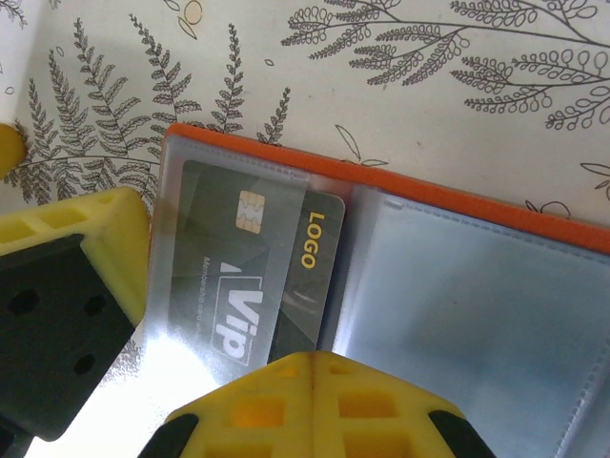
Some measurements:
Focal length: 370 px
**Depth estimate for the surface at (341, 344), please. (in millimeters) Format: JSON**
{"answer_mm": 103}

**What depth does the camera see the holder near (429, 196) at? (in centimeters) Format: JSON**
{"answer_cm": 9}

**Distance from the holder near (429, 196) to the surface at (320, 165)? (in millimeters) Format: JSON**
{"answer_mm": 30}

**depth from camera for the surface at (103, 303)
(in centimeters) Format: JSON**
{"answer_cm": 10}

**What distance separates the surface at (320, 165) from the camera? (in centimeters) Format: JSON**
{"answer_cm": 10}

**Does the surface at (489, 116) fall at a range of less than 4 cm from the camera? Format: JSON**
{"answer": false}

